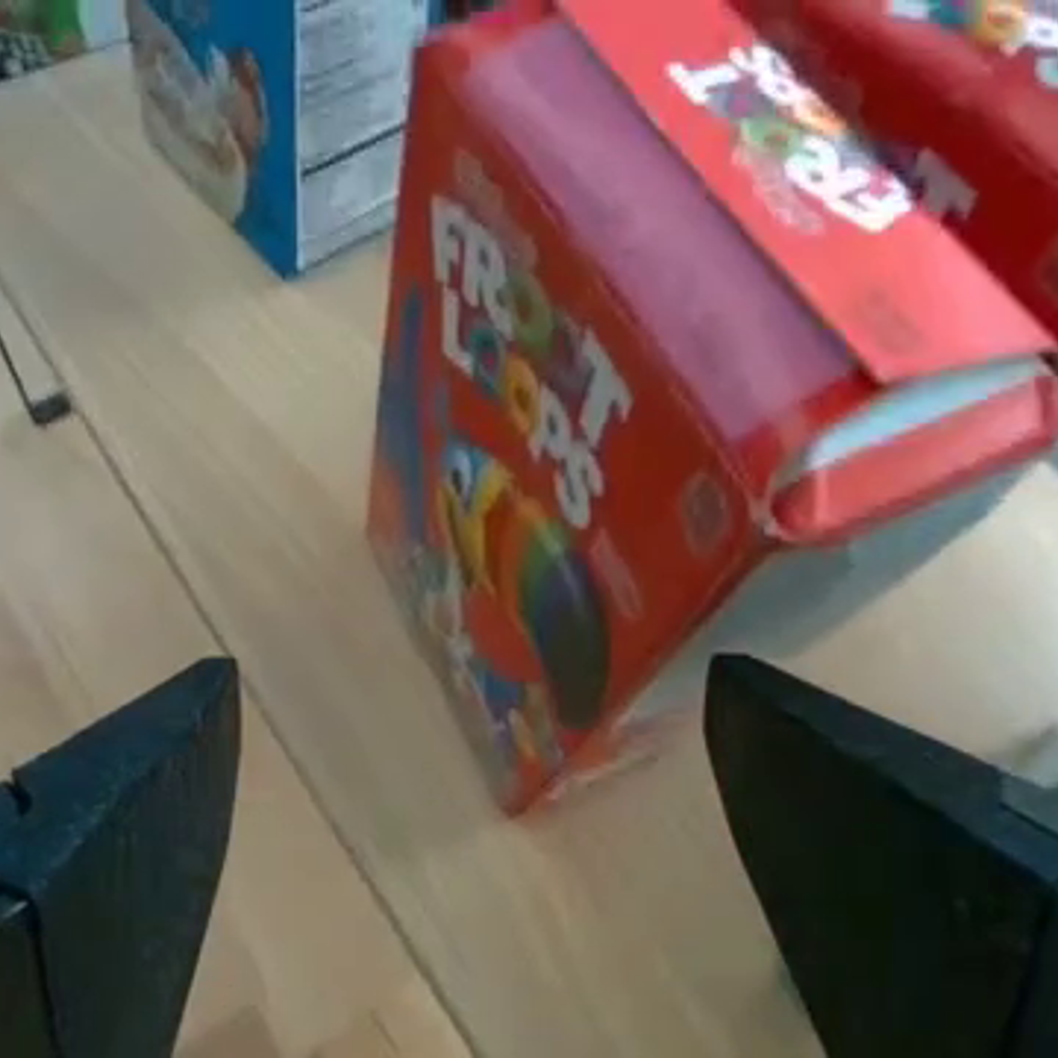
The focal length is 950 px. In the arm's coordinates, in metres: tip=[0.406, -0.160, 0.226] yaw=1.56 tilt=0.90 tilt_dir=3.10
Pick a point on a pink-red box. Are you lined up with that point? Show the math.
Pink-red box: at (592, 442)
Going straight down, the gripper lands at: (429, 858)
Offset right in the picture ≈ 0.012 m
Offset up in the picture ≈ 0.025 m
Picture right, in the arm's axes = (cos(yaw), sin(yaw)) = (cos(1.56), sin(1.56)) = (0.011, 1.000)
Picture up, in the arm's axes = (-sin(yaw), cos(yaw)) = (-1.000, 0.011)
Move = offset right * picture right + offset up * picture up = 0.012 * (0.011, 1.000) + 0.025 * (-1.000, 0.011) = (-0.025, 0.012) m
Target = tip + move = (0.406, -0.160) + (-0.025, 0.012) = (0.381, -0.148) m
Distance to move = sqrt((-0.025)^2 + 0.012^2) = 0.028 m
Lined up (within 0.02 m)? 0.028 >= 0.02, so no
